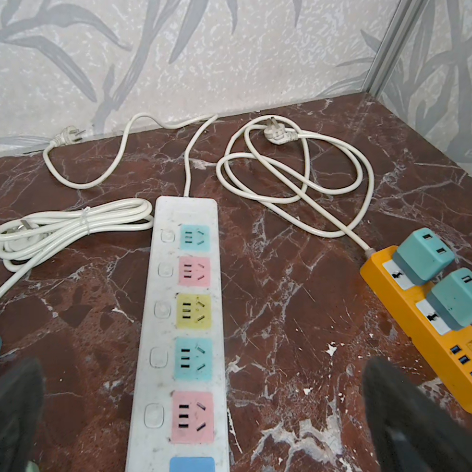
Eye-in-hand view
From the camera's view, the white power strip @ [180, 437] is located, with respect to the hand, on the left.
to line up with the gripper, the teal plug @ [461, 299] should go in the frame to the left.
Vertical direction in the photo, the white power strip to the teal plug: up.
